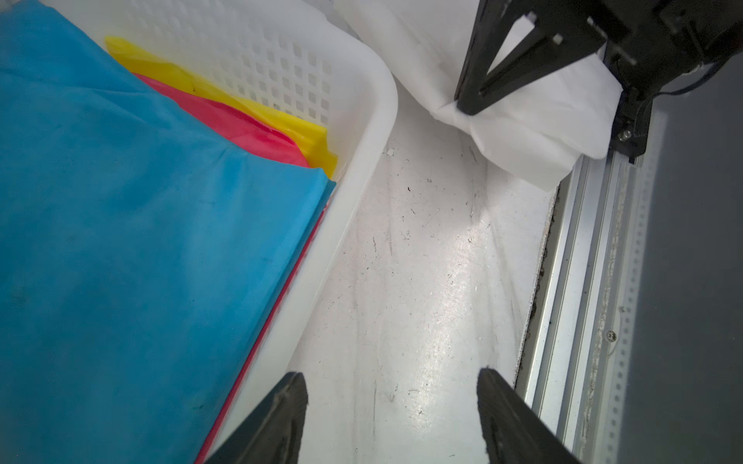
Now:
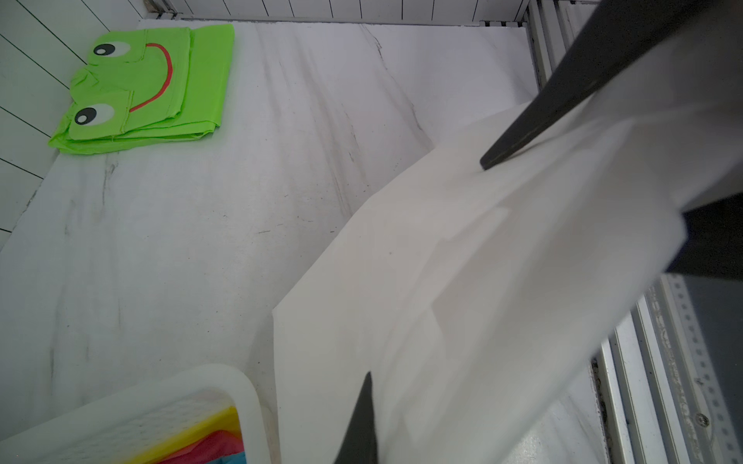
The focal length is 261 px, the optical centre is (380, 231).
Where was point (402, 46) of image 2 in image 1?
out of view
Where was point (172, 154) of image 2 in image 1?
out of view
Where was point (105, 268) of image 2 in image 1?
out of view
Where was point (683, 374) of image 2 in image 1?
[611, 301]
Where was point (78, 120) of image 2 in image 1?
out of view
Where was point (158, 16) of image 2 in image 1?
out of view
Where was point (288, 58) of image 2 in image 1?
out of view
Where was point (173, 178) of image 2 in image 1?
out of view
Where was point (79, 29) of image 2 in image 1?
out of view
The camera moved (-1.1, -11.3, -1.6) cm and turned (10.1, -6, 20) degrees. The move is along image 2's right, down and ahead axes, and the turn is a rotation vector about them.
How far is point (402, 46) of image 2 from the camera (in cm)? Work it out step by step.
In image 1: out of view, so can't triangulate
Depth: about 42.6 cm
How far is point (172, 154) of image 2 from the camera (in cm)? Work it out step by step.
In image 1: out of view, so can't triangulate
Depth: about 36.2 cm
